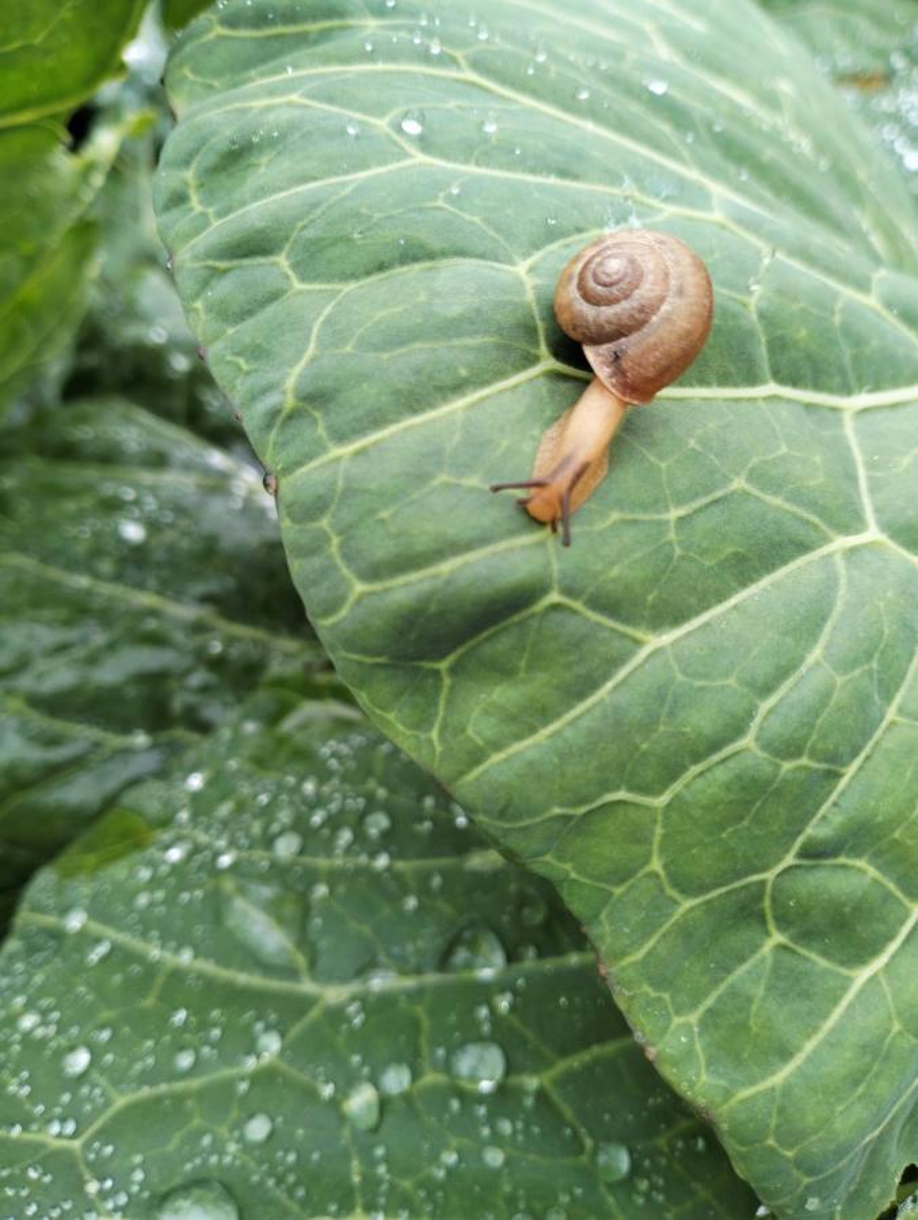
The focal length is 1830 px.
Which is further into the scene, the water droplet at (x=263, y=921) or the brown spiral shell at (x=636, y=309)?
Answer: the water droplet
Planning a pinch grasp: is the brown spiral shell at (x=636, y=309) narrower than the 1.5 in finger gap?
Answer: yep
